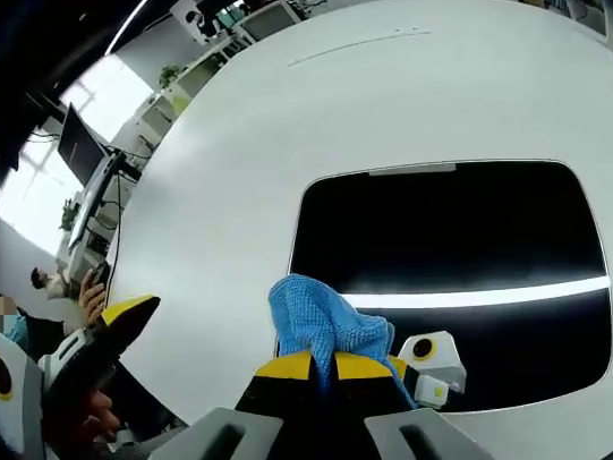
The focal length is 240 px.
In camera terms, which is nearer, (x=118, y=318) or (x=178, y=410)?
(x=118, y=318)

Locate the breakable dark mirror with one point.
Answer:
(468, 231)

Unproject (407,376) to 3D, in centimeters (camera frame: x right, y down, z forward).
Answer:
(5.4, 7.7, 10.0)

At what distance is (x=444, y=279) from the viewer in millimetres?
120

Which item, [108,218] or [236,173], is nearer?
[236,173]

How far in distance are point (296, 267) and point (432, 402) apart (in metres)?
0.13

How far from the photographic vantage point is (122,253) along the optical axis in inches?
15.43

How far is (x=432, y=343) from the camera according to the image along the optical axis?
106mm

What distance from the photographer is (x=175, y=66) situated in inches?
115.61

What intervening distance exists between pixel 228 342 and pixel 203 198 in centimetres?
19.3

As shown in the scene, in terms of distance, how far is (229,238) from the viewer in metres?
0.23

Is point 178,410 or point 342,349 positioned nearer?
point 342,349

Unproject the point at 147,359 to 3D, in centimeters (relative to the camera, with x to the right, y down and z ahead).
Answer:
(-19.7, 15.5, 21.2)

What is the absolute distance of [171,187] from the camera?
375 millimetres

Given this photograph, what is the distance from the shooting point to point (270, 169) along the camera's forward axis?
0.25 metres

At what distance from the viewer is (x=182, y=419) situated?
0.15 m

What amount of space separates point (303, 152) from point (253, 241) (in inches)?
4.16
